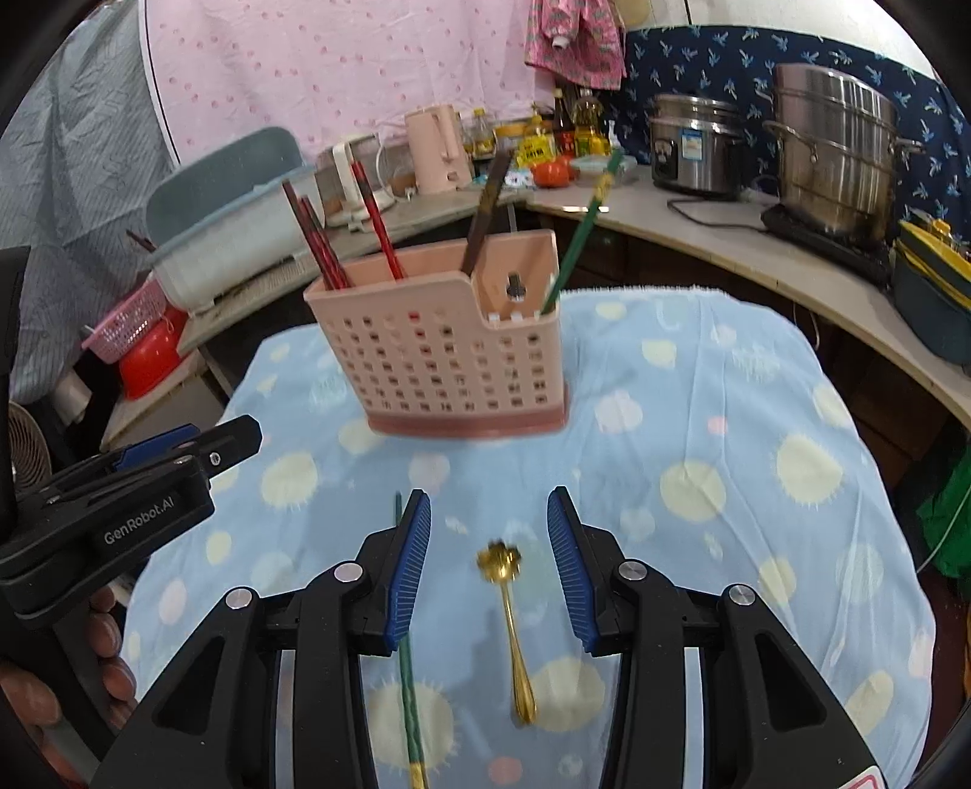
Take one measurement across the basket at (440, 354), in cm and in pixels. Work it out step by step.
Real span ≈ 16.1 cm
Opposite edges: (427, 244), (448, 437)
Apparent span = sqrt((448 - 427)^2 + (437 - 244)^2) = 194 px
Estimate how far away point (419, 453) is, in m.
0.32
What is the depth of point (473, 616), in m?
0.21
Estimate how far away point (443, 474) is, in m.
0.30
